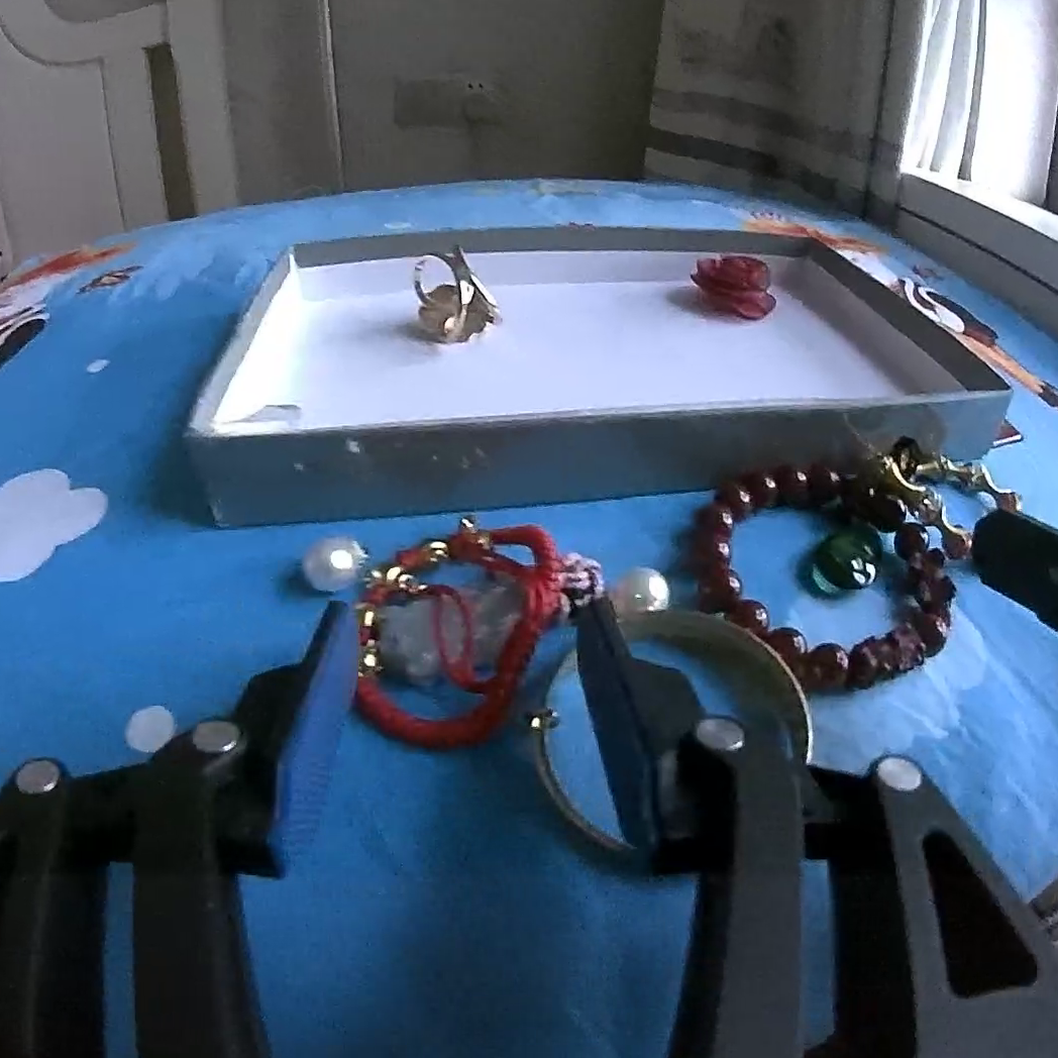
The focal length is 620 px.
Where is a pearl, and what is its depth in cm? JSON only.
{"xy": [333, 559], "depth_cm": 15.3}
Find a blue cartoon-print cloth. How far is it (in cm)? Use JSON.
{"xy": [36, 583], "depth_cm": 15.7}
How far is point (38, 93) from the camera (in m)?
0.698
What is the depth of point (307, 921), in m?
0.090
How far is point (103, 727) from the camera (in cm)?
12.1
